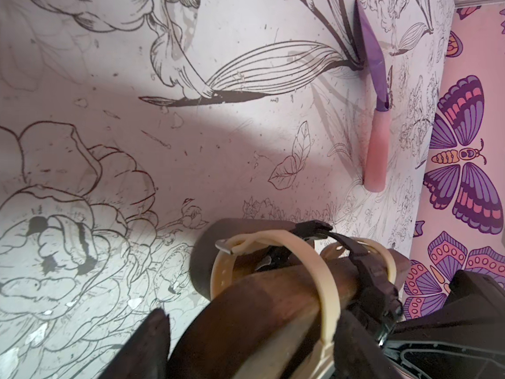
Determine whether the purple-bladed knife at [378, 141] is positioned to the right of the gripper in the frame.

yes

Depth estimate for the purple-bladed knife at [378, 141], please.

0.350 m

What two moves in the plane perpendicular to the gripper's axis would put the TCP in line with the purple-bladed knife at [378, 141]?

right: 0.147 m, down: 0.052 m

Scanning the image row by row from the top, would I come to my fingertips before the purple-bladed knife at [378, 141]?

no

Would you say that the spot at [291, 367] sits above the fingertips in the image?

no

